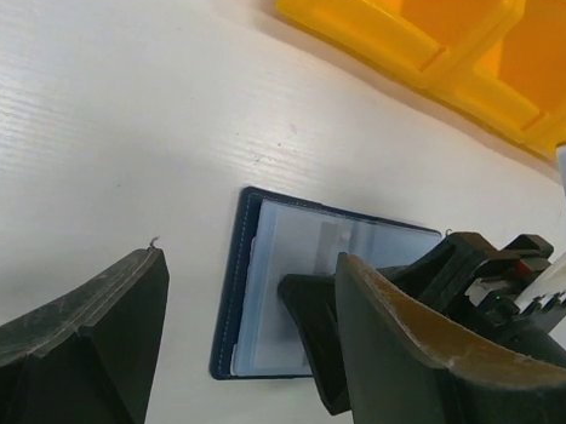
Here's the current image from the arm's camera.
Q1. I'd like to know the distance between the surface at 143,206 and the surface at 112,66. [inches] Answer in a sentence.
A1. The vector from the surface at 143,206 to the surface at 112,66 has a length of 2.6 inches.

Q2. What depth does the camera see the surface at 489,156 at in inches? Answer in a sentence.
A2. The z-distance from the camera to the surface at 489,156 is 16.7 inches.

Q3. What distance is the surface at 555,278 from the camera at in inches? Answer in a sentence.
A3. The distance between the lens and the surface at 555,278 is 7.7 inches.

